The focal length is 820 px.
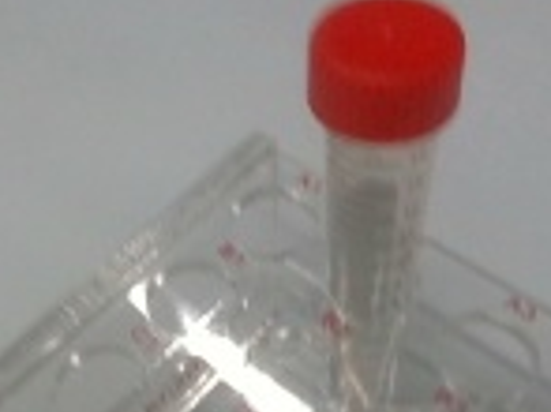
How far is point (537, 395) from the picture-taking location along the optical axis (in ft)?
0.455

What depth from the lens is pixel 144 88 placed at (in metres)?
0.293

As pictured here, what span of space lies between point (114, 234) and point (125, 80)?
71 millimetres

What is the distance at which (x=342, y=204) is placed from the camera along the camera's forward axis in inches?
5.03

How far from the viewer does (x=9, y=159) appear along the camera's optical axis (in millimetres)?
271

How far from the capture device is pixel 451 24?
11.0cm

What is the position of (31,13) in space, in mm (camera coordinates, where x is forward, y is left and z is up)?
(321, 97, 77)

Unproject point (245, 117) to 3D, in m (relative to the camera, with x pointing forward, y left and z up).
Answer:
(0.282, 0.011, 0.030)

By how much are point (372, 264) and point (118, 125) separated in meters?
0.165

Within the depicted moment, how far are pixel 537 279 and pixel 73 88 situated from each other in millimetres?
171

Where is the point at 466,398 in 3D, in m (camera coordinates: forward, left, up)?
(0.139, -0.032, -0.033)

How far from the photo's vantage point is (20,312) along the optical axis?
0.232m

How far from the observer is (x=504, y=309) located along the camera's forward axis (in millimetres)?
148

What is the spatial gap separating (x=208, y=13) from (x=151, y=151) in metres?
0.075

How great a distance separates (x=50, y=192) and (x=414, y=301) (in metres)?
0.151

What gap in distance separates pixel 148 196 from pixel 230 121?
42 millimetres

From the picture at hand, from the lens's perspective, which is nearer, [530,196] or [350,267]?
[350,267]

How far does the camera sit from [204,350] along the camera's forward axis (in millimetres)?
145

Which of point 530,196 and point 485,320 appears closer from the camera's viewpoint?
point 485,320

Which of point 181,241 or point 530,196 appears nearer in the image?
point 181,241

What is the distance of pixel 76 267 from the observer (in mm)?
242
